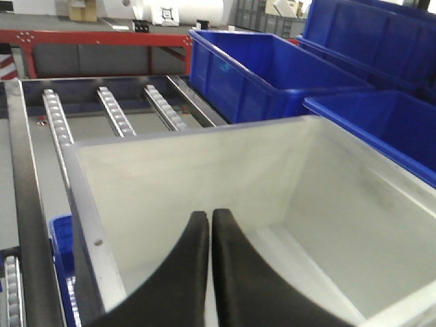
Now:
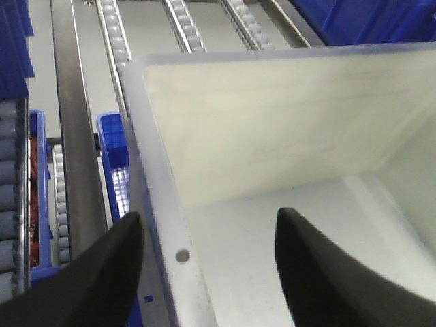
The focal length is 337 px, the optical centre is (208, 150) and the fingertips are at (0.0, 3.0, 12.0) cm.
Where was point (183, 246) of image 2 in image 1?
[99, 238]
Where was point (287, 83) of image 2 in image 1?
[181, 153]
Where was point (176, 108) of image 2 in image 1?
[104, 176]
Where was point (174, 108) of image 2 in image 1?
[102, 177]
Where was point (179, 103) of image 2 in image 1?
[106, 173]
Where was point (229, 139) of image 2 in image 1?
[149, 199]
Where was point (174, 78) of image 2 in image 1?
[99, 155]
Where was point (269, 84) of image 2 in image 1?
[169, 154]
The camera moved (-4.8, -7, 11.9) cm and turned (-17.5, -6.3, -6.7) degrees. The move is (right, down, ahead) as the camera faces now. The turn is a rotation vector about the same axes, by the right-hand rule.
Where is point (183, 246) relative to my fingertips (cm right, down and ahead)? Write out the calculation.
Same point in image 1: (99, 238)
Lens distortion: small
Corrected for the turn = (99, 238) rotated by (17.5, 6.3, 6.7) degrees = (138, 122)
Shift in y = 122 - 246 = -124 px
Pixels from centre = 122 - 150 = -28 px
Depth = (focal length × move down - pixels from centre × move ahead) / shift = (337 × (-7) - (-28) × 11.9) / (-124) = (-2359 - (-333.2)) / (-124) = -2025.8 / (-124) = 16.3 cm
Right of the camera = (x - centre x) × depth / focal length = (183 - 208) × 16.3 / 337 = -1.2 cm
Down from the camera = (y - centre y) × depth / focal length = (246 - 150) × 16.3 / 337 = 4.6 cm
From the fingertips = (right, down, depth) - fingertips = (-1.2, 4.6, 16.3) - (0.0, 3.0, 12.0) = (-1.2, 1.6, 4.3) cm
If I closed now, would that point be between the fingertips? no
